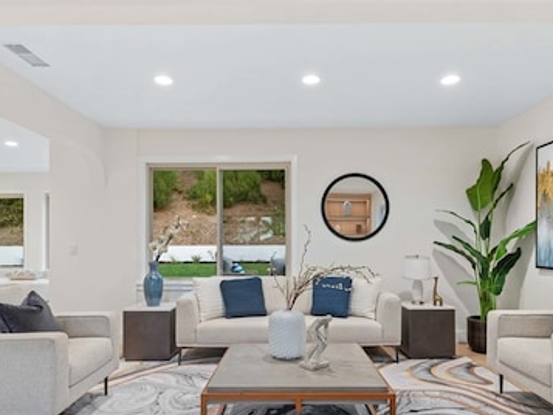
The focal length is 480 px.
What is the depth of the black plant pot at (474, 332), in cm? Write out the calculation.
Endpoints: (476, 315), (476, 353)
Physical size ≈ 39.0 cm
Apparent size = 353 − 315 = 38 px
Distance from the camera = focal length × physical size ÷ apparent size = 480 × 39.0 ÷ 38 = 492.6 cm
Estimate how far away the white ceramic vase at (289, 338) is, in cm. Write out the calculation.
Endpoints: (287, 310), (287, 360)
Physical size ≈ 32.3 cm
Apparent size = 360 − 310 = 50 px
Distance from the camera = focal length × physical size ÷ apparent size = 480 × 32.3 ÷ 50 = 310.1 cm
